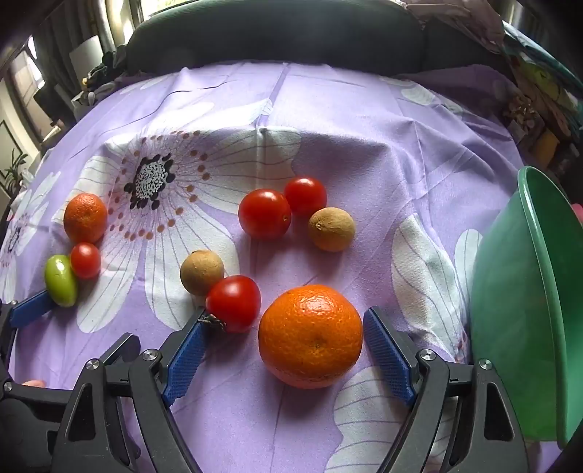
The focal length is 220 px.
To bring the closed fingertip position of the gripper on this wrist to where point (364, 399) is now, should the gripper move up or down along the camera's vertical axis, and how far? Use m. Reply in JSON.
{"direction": "down", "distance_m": 0.032}

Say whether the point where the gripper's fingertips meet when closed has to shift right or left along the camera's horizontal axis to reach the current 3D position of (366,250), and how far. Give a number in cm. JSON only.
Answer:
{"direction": "right", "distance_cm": 4.2}

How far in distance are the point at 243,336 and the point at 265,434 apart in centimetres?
5.4

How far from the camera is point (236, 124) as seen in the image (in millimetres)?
155

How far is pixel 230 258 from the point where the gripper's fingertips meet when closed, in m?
0.050

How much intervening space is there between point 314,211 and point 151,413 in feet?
0.422

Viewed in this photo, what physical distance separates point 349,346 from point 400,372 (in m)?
0.023

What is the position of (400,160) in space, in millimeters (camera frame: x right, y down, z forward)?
(80, -65, 140)

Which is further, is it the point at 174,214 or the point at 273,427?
the point at 174,214

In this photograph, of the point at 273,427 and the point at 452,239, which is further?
the point at 452,239

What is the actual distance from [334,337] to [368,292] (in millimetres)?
47

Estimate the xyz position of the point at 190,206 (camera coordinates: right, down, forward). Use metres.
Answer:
(-0.073, -0.031, 0.149)

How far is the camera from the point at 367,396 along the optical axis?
0.270 feet

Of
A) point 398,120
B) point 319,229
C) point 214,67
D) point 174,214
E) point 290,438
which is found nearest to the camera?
point 290,438

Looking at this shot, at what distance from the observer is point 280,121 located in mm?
156

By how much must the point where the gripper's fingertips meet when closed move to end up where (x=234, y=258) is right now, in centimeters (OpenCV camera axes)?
(-3.5, -3.1, 0.5)

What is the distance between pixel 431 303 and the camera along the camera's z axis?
0.287 ft

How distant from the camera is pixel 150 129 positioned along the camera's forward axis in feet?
0.525

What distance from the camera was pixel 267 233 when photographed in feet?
0.414

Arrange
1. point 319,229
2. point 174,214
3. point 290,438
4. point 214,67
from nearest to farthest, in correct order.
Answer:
point 290,438 < point 319,229 < point 174,214 < point 214,67

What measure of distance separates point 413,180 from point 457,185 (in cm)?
6.4

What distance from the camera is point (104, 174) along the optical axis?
0.497 ft

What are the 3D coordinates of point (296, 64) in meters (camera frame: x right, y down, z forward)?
(0.011, -0.337, 0.307)

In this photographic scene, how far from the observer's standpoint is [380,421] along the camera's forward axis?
2.80 inches

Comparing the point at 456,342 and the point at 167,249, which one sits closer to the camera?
the point at 456,342

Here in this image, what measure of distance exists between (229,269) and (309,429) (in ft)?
0.328

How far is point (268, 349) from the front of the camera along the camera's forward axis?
8.0 cm
